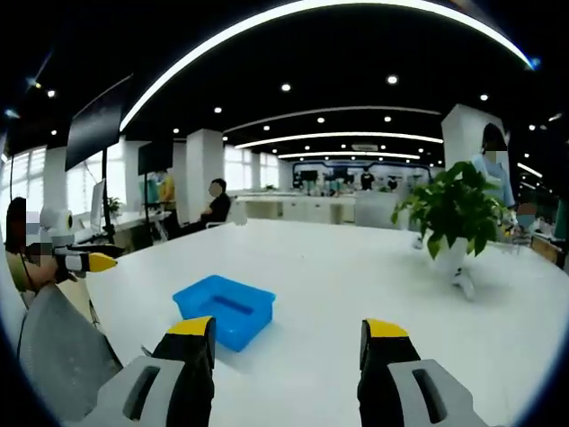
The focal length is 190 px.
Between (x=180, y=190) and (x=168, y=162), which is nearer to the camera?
(x=168, y=162)

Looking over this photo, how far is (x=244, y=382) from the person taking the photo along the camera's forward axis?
17.3 centimetres

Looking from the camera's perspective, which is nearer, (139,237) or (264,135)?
(139,237)

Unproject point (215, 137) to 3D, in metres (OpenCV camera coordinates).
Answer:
(-1.609, -1.789, 4.000)

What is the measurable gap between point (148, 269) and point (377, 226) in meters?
1.716

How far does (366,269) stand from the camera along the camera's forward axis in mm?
521

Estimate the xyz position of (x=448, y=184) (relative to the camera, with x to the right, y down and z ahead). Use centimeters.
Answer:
(45.1, -9.1, 37.7)

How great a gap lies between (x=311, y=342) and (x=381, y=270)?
1.171ft

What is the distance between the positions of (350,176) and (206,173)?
149.64 inches

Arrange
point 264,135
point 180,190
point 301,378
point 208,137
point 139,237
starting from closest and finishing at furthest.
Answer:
point 301,378 < point 139,237 < point 208,137 < point 180,190 < point 264,135

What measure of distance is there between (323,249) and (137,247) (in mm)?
2637

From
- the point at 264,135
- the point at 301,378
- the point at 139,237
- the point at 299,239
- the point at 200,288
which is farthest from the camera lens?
the point at 264,135

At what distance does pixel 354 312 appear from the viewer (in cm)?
32.5

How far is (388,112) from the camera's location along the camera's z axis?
3.193 metres

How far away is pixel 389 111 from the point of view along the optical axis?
312.3cm

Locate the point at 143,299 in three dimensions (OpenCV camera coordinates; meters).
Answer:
(-0.347, 0.202, 0.333)

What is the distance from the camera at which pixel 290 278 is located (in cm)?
48.8

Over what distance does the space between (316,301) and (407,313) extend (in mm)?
204

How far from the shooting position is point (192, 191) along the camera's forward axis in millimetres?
3963

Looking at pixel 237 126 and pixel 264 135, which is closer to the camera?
pixel 237 126

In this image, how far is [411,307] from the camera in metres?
0.304

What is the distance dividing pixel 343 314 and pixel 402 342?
0.264m

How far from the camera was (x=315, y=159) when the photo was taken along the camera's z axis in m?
5.507
